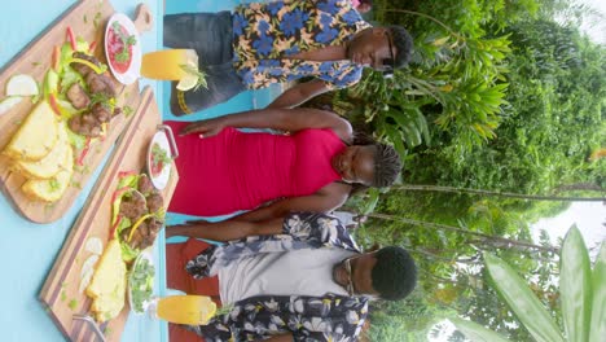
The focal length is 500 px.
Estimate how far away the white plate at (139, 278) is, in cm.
139.6
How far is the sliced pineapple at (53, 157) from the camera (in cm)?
97.9
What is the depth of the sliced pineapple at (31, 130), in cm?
93.0
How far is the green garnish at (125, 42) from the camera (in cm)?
129.1
